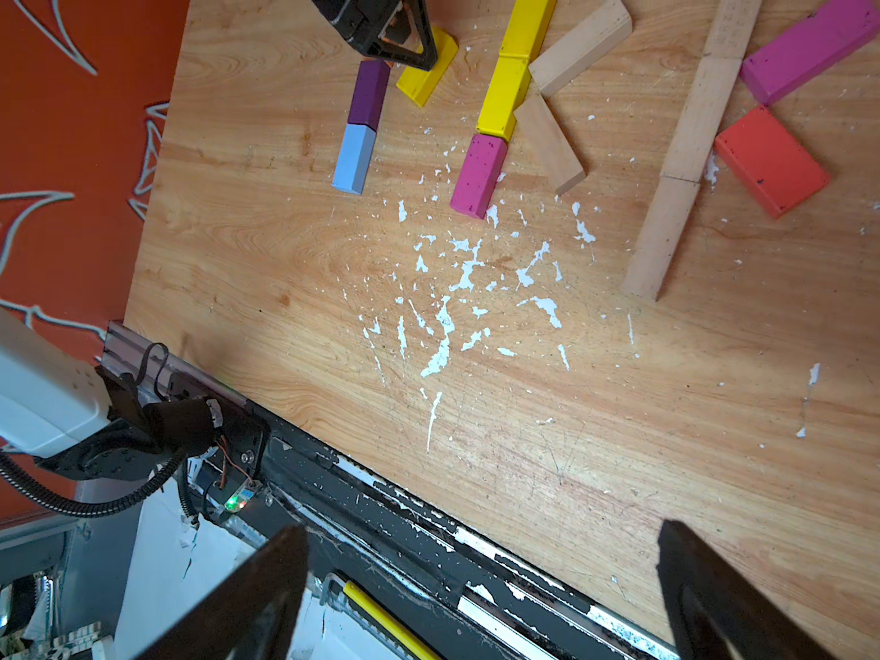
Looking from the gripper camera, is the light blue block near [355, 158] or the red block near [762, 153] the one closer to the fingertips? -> The red block
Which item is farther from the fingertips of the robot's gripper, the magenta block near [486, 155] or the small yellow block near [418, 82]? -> The small yellow block
